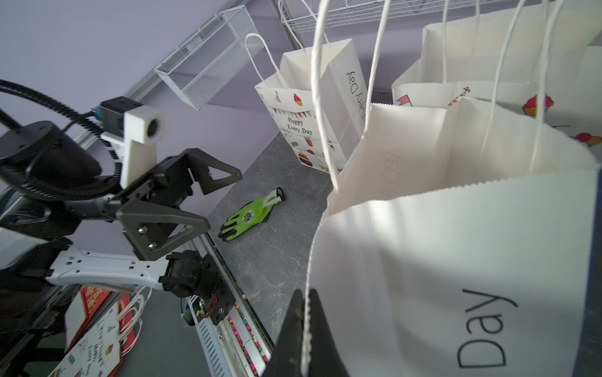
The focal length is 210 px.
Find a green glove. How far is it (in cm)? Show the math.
Location: (254, 214)
Opposite edges: (219, 232), (283, 197)
Apparent size = sqrt((283 - 219)^2 + (232 - 197)^2) = 73 px
Actual size: about 23.3 cm
Depth = focal length * actual size / apparent size = 210 * 23.3 / 73 = 67.0 cm
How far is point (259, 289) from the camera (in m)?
0.520
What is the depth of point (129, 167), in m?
0.230
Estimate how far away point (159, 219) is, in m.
0.212
